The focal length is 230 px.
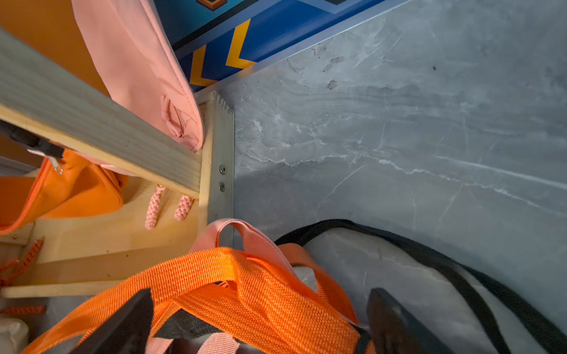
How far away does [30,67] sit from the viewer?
0.13 meters

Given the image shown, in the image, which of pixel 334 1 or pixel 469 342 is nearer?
pixel 469 342

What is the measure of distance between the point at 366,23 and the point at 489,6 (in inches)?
4.84

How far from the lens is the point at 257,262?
17.2 cm

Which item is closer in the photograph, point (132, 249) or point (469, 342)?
point (469, 342)

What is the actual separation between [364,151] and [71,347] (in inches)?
19.50

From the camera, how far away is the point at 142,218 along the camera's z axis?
35.6 cm

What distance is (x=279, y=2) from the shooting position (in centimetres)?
32.6

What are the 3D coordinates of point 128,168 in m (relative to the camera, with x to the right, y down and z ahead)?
(-0.141, -0.007, 0.199)

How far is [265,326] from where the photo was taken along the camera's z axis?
151mm

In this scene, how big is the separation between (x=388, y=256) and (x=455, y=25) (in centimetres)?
24.8

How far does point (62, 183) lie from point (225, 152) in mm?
187

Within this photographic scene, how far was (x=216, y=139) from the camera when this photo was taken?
0.976 ft

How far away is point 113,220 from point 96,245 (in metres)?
0.05

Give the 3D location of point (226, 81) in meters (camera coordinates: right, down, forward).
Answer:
(-0.106, -0.161, 0.408)

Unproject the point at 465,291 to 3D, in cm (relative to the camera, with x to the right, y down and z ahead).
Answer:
(13.8, 8.2, 19.8)

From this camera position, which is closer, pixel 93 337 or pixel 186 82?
pixel 93 337

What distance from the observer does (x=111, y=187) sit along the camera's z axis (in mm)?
292

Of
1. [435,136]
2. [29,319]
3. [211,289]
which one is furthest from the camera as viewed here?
[29,319]

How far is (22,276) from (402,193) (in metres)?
0.65

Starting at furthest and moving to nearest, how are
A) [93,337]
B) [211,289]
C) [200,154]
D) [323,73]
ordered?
[323,73]
[200,154]
[211,289]
[93,337]

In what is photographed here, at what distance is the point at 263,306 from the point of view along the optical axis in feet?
0.50

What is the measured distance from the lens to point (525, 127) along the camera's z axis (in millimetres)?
222
